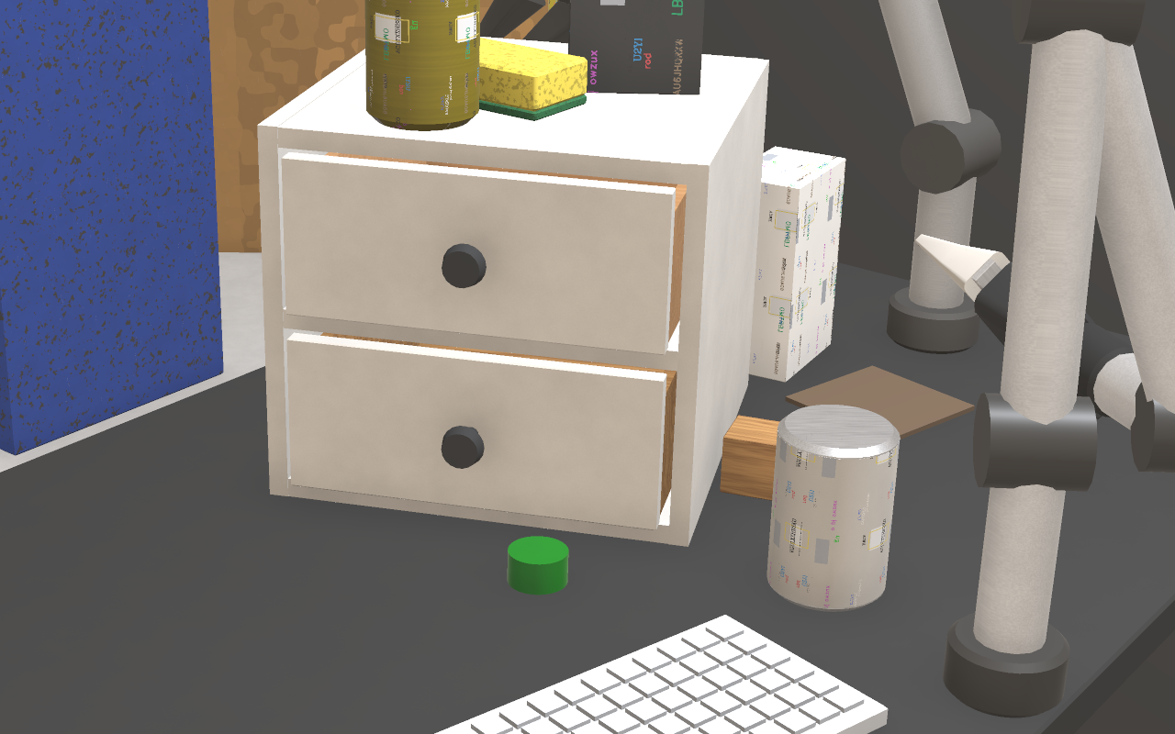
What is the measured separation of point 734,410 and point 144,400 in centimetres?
234.4

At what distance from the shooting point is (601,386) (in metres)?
1.25

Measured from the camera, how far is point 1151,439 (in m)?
1.12

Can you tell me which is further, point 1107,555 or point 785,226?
point 785,226

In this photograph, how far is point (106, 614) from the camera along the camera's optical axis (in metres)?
1.19

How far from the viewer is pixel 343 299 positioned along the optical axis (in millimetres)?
1271

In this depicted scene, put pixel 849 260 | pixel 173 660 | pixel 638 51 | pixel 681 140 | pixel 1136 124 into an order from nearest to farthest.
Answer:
pixel 1136 124, pixel 173 660, pixel 681 140, pixel 638 51, pixel 849 260

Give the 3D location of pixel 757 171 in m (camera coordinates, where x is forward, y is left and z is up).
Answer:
(1.458, -0.124, 0.143)

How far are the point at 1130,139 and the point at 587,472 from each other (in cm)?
41.6

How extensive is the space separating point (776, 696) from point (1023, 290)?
0.26 metres

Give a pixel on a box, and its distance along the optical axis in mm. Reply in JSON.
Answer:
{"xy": [795, 261], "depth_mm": 1521}

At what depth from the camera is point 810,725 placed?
1.07 metres

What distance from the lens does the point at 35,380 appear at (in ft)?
11.20

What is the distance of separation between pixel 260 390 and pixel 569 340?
14.08 inches

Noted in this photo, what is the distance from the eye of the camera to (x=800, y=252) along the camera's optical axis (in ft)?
5.01

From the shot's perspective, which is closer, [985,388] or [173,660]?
[173,660]

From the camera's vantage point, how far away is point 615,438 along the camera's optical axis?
1.27 meters

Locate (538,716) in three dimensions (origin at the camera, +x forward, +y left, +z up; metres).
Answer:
(1.072, 0.026, -0.188)

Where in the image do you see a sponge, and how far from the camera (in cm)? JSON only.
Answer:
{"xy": [529, 80], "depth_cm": 127.2}
